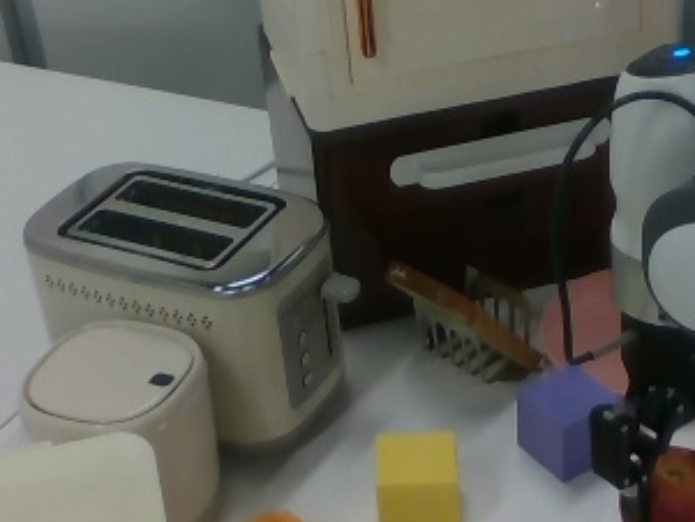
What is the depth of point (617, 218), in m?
0.923
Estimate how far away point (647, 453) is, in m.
0.988
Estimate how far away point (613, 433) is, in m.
0.961
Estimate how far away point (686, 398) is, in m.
0.992
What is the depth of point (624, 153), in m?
0.883
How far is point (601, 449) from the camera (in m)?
0.981
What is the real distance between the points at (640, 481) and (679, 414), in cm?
5.7
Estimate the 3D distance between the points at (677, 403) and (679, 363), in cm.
4.6
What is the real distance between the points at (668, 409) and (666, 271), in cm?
22.6
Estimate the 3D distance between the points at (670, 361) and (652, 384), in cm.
2.5
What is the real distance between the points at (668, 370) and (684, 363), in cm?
1.2
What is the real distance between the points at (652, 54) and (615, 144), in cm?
6.1
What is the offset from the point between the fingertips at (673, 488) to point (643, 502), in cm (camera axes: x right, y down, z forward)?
-3.0, 0.3, -3.7
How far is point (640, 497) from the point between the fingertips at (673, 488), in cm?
4.8
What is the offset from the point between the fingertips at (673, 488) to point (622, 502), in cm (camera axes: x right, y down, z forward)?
-4.3, 0.5, -2.7
